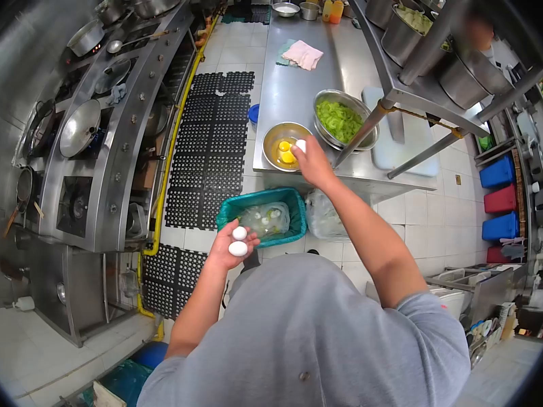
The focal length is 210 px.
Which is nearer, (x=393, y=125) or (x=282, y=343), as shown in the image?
(x=282, y=343)

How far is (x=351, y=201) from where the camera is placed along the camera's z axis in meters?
0.434

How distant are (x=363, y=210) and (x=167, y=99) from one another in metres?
1.584

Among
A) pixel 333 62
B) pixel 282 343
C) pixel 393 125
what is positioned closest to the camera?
pixel 282 343

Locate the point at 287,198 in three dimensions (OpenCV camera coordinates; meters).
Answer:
(0.099, -0.031, 1.265)

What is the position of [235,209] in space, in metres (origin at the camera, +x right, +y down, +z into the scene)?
(-0.202, 0.034, 1.166)

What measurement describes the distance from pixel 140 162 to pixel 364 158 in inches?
52.51

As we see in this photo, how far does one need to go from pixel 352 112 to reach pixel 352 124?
0.185 feet

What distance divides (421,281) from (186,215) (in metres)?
1.490

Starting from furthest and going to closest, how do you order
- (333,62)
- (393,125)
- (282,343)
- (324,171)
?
(333,62) > (393,125) > (324,171) > (282,343)

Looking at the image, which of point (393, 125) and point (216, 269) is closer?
point (216, 269)

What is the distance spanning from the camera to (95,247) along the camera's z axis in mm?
669

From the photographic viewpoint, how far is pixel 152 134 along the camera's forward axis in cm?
133.2

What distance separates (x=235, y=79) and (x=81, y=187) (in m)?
1.543

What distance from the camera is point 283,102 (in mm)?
724

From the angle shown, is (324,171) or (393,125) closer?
(324,171)

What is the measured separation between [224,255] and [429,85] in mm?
613

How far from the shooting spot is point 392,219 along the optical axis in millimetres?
1506

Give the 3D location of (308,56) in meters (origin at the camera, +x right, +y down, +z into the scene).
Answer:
(0.178, -0.658, 0.757)

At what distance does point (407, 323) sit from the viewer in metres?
0.192

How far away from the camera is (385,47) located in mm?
247

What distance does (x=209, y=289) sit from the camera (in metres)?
0.449

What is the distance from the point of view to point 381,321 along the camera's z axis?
0.214 meters
